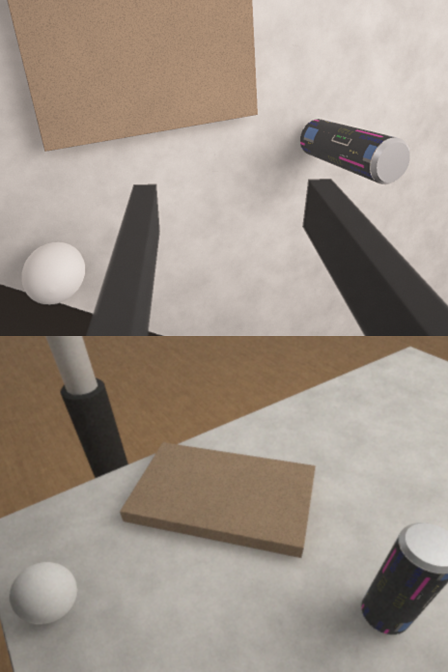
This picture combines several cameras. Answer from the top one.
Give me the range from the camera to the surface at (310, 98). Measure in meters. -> 0.468 meters
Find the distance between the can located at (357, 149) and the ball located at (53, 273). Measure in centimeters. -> 35.5 centimeters
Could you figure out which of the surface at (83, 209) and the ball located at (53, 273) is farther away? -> the surface at (83, 209)
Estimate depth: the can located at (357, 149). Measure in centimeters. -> 38.4 centimeters
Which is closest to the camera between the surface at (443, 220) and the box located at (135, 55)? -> the box located at (135, 55)
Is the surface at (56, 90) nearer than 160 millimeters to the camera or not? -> no
